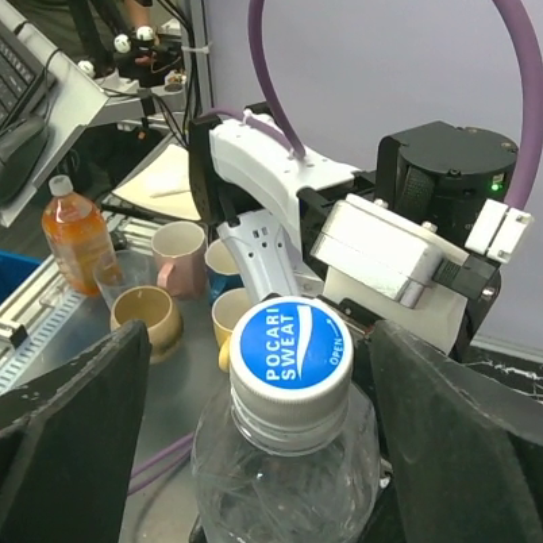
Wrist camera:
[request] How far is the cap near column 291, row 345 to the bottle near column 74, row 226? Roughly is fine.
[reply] Measured point to point, the cap near column 291, row 345 and the bottle near column 74, row 226 are 73 cm apart.
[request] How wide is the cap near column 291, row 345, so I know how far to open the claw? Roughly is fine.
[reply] Edge to edge, the cap near column 291, row 345 spans 3 cm.
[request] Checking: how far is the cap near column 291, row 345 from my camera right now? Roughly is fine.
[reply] Along the camera's viewing axis, the cap near column 291, row 345 is 12 cm out.
